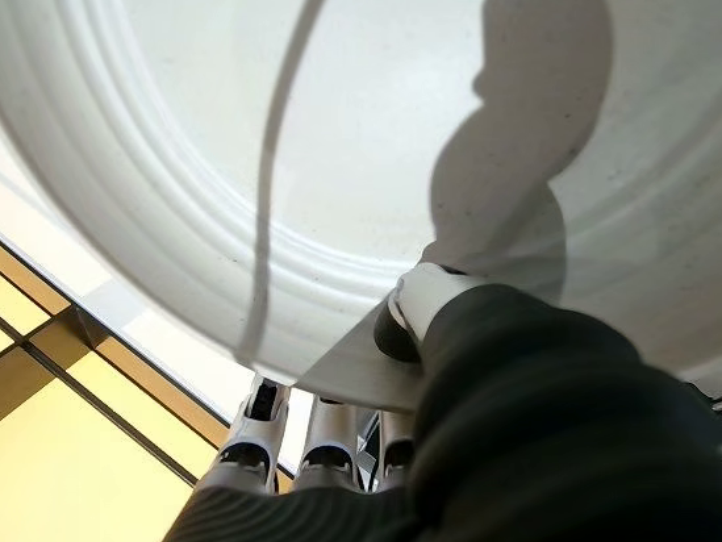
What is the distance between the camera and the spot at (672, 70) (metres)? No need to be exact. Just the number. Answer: 0.09
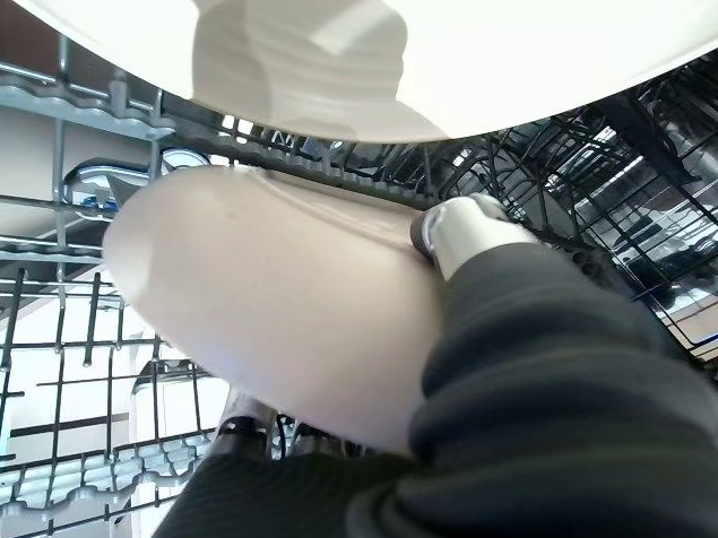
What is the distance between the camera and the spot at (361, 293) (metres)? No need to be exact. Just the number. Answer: 0.09
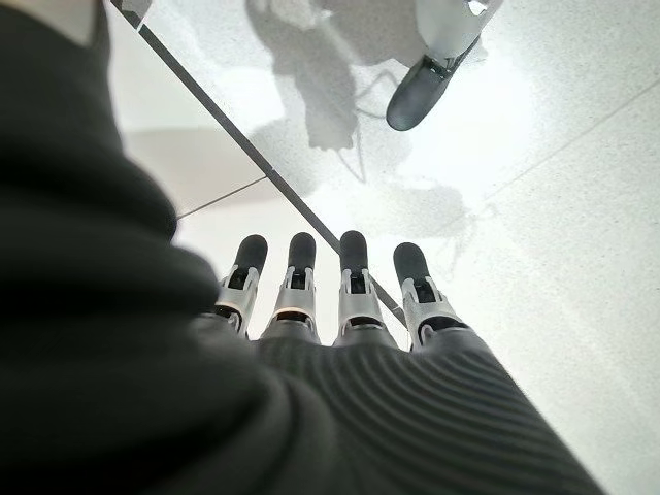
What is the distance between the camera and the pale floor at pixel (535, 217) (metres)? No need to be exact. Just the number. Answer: 0.53
